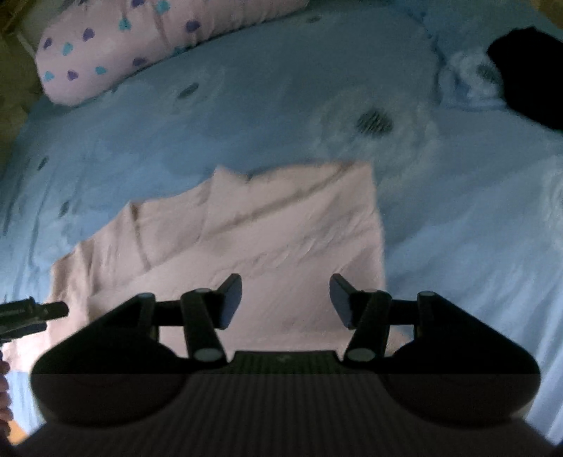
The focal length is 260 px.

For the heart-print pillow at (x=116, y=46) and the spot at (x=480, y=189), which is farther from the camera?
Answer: the heart-print pillow at (x=116, y=46)
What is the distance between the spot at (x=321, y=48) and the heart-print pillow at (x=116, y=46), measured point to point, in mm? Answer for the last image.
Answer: 524 millimetres
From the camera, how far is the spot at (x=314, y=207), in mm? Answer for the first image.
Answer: 269 millimetres
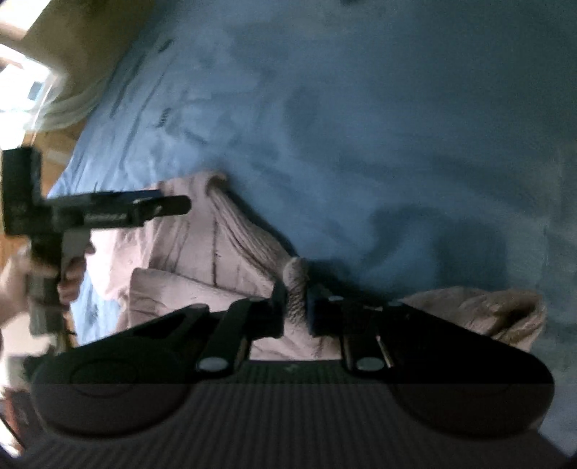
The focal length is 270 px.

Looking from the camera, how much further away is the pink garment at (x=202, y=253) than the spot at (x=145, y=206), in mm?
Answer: 51 millimetres
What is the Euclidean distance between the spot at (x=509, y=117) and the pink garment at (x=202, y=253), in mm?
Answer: 282 millimetres
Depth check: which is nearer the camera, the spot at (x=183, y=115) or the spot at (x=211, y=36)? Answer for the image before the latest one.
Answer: the spot at (x=183, y=115)
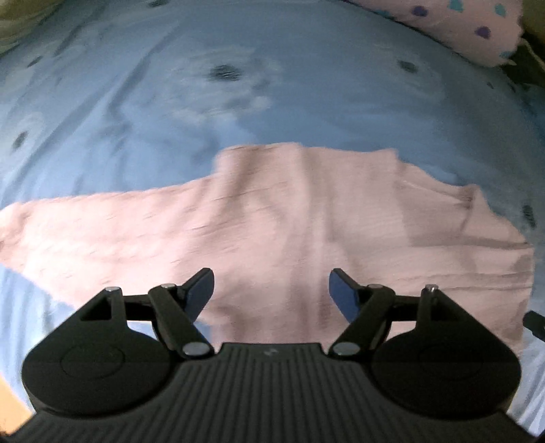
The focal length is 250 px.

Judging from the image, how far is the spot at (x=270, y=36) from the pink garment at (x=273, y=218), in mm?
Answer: 330 millimetres
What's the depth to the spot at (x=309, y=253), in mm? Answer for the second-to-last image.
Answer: 192 millimetres
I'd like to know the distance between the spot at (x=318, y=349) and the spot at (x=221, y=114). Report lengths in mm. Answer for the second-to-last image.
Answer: 281 millimetres
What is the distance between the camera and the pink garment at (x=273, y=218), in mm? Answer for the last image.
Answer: 244 millimetres
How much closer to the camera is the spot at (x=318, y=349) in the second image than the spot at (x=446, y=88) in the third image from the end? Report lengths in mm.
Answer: 161 millimetres
